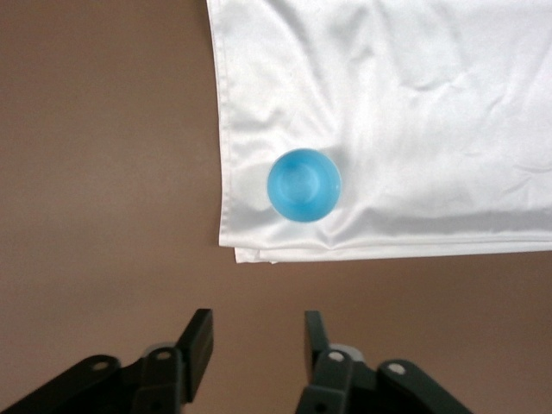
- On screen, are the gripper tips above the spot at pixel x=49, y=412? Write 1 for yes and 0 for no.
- 1
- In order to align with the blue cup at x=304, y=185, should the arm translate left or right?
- Right
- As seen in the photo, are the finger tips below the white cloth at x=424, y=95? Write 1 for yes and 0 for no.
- 1
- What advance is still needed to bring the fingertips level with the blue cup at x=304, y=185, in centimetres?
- 23.3 cm
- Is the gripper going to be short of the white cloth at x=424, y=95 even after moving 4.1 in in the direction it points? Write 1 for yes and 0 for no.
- 1
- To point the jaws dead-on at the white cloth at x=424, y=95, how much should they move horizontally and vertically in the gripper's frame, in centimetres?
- Right by 18.8 cm, then up by 18.1 cm
